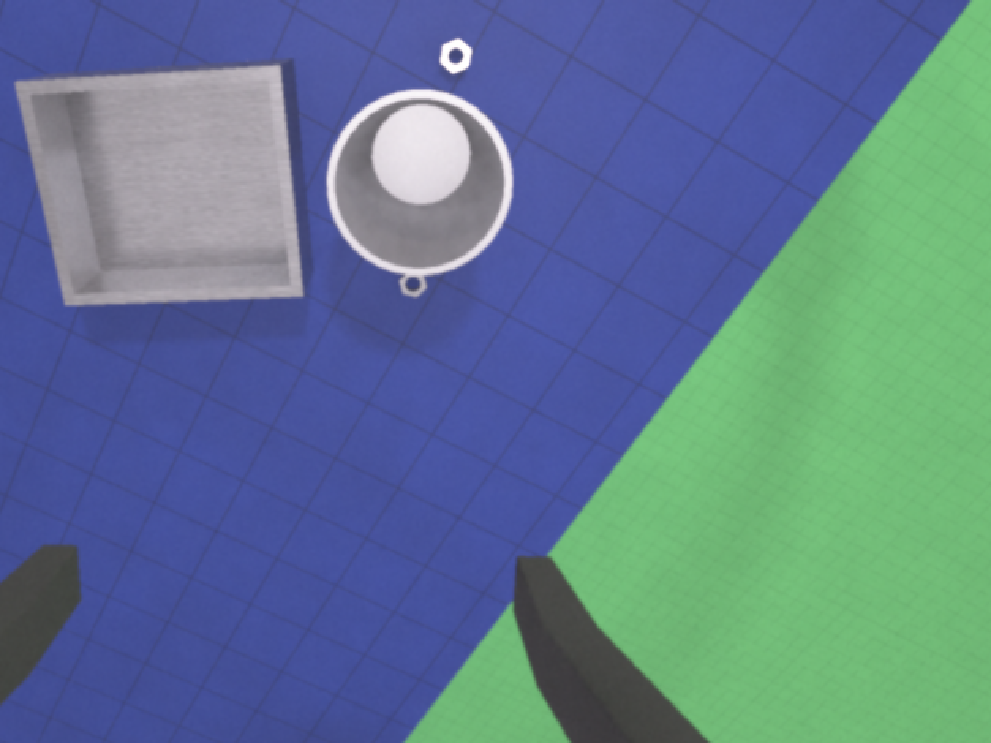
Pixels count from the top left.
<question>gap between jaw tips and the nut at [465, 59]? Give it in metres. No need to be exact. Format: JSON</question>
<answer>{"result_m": 0.34}</answer>
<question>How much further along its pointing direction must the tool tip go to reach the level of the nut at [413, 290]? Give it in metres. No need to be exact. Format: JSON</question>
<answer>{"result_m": 0.34}</answer>
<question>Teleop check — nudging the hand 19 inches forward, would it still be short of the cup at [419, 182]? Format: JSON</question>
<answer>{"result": false}</answer>
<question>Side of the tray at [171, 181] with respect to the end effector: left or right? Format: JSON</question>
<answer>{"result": "left"}</answer>
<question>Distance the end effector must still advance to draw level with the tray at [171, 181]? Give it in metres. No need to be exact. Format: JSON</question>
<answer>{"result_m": 0.34}</answer>
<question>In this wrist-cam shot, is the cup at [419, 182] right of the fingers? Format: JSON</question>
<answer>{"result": true}</answer>
